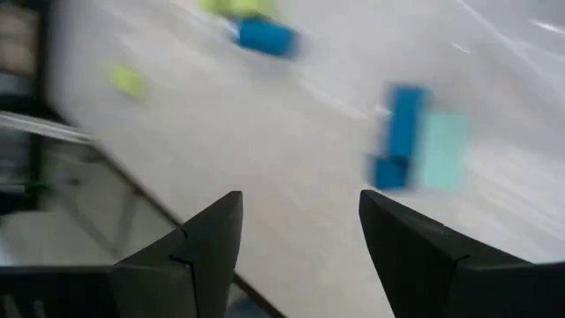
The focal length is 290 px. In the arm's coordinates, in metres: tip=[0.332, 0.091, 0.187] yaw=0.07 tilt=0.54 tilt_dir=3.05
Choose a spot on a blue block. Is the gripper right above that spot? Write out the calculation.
Blue block: at (409, 95)
Going straight down, the gripper lands at: (393, 132)
Gap right in the image ≈ 0.007 m
Gap up in the image ≈ 0.032 m
Image right, in the arm's axes = (cos(yaw), sin(yaw)) = (cos(0.07), sin(0.07)) = (0.998, 0.070)
Image up, in the arm's axes = (-sin(yaw), cos(yaw)) = (-0.070, 0.998)
Move = gap right × image right + gap up × image up = 0.007 × (0.998, 0.070) + 0.032 × (-0.070, 0.998) = (0.005, 0.032) m
Target = tip + move = (0.332, 0.091) + (0.005, 0.032) = (0.337, 0.123) m
Length of the move = √(0.005² + 0.032²) = 0.032 m
Lined up (within 0.02 m)? 0.032 ≥ 0.02, so no
